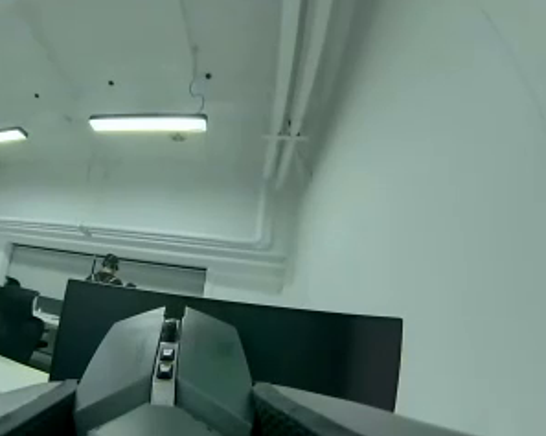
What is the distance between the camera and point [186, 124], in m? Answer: ~2.448 m.
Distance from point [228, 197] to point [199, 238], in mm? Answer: ~803 mm.
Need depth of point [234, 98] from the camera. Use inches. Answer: ~115.7 in.
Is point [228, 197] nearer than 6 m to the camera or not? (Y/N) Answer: Y.
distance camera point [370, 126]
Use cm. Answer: ~168.2 cm.
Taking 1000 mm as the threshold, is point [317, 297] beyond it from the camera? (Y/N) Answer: Y.
